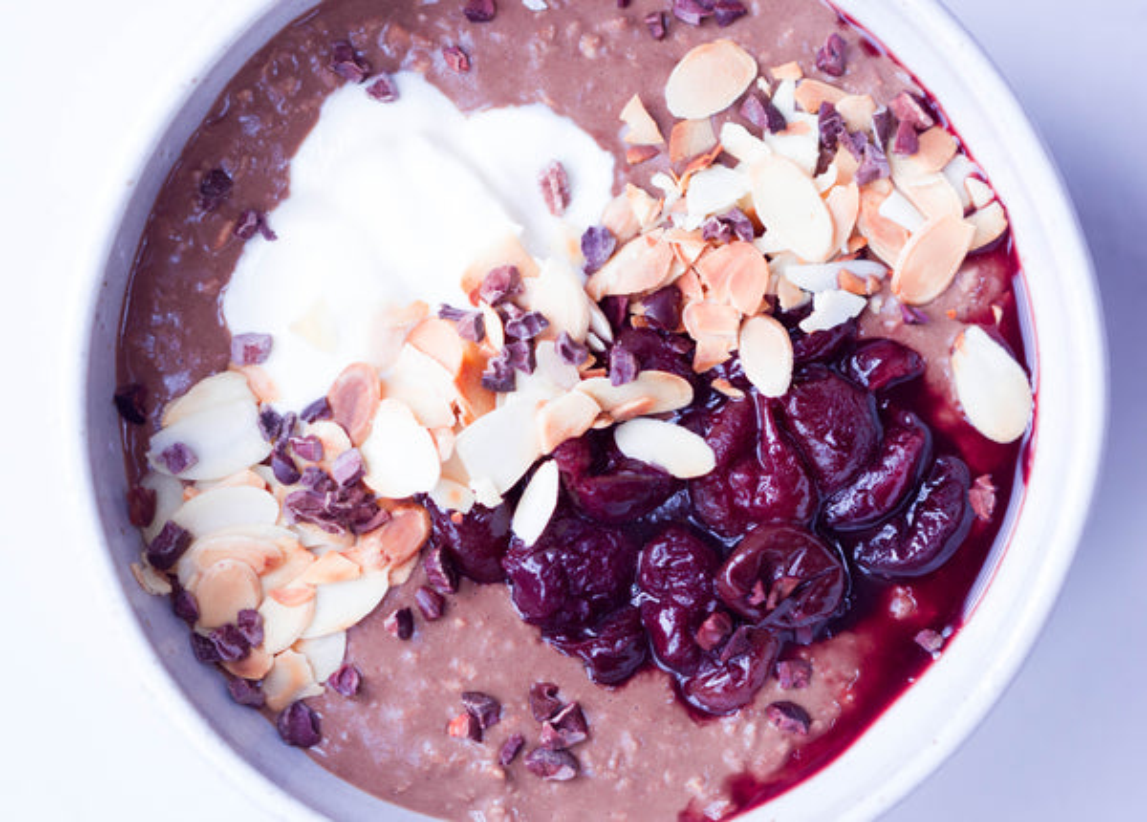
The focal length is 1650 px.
Relative to the camera, the toasted almond flake located at (215, 440) sits at a depth of 0.230 meters.
In camera coordinates, the dark cherry located at (757, 484) has a depth of 0.229 meters.
Going straight from the dark cherry located at (757, 484) to the glossy cherry skin located at (784, 580) covers 0.014 meters.
